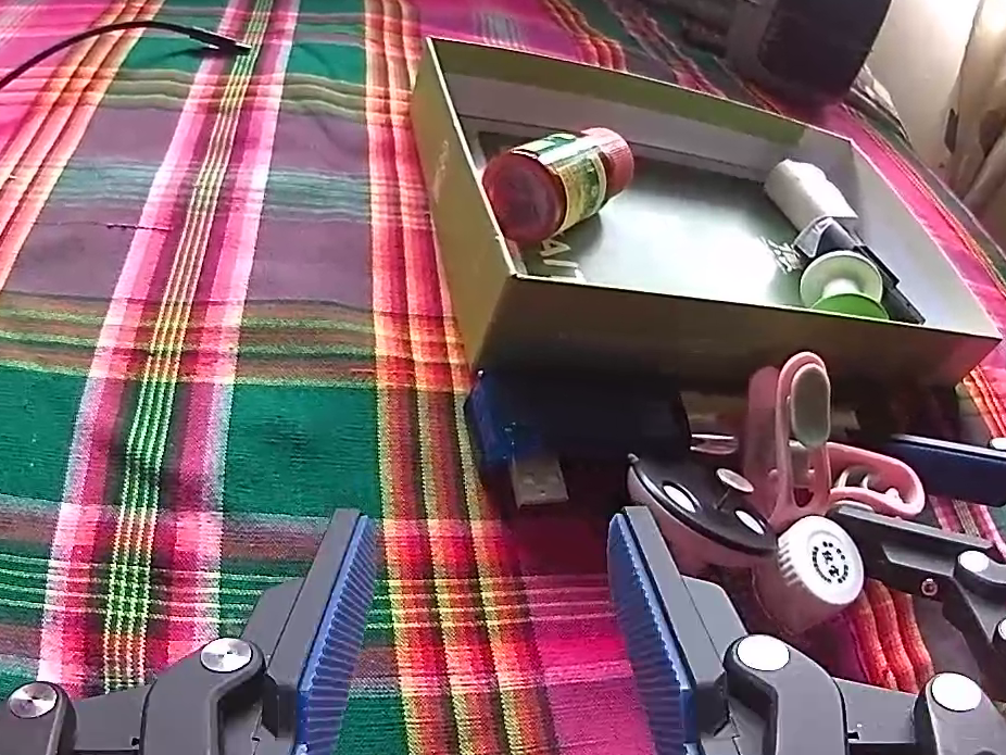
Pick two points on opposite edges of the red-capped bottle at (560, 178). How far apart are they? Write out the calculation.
Actual size ≈ 3.0 cm
Endpoints: (542, 138), (581, 222)
Apparent size = √((581 − 542)² + (222 − 138)²) = 93 px
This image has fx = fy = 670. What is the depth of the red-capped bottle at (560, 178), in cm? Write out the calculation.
Depth = focal length × actual size / apparent size = 670 × 3.0 / 93 = 21.6 cm
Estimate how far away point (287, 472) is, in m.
0.150
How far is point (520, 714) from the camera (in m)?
0.127
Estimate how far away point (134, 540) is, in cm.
12.7
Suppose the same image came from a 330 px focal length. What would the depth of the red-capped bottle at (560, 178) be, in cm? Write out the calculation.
Depth = focal length × actual size / apparent size = 330 × 3.0 / 93 = 10.6 cm
